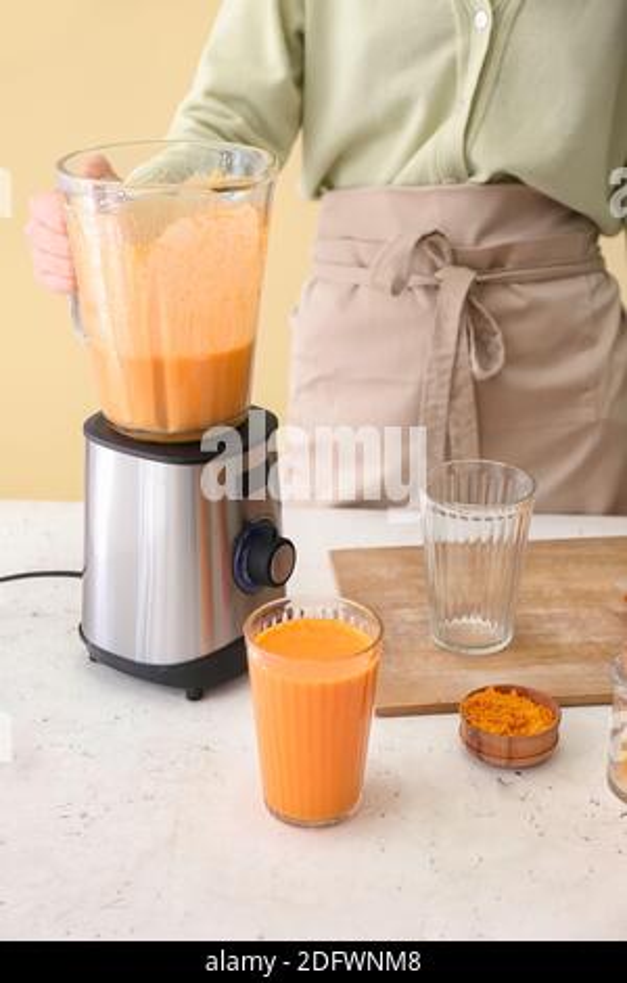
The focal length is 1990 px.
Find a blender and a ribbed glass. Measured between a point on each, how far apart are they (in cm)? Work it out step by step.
Blender: at (172, 404), depth ≈ 132.0 cm
Ribbed glass: at (312, 714), depth ≈ 120.2 cm
Offset across the image ≈ 21.4 cm
Depth offset = 132.0 - 120.2 = 11.8 cm
Total distance = √(offset across the image² + depth offset²) = √(21.4² + 11.8²) = 24.4 cm
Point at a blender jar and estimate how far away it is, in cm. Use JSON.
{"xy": [170, 279], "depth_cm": 129.0}
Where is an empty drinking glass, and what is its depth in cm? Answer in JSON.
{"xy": [475, 553], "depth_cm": 138.7}
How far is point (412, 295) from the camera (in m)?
1.73
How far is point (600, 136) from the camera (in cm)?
169.2
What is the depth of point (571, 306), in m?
1.75
